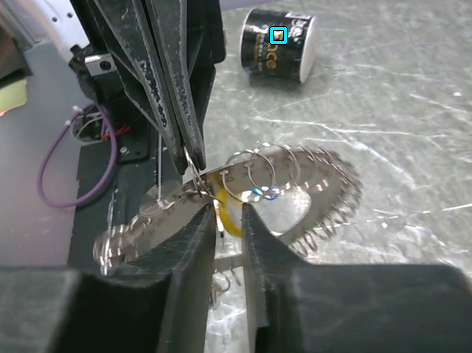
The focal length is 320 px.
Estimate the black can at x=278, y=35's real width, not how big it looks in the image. 11.3 centimetres.
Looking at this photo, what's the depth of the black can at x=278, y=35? 47.1 centimetres.
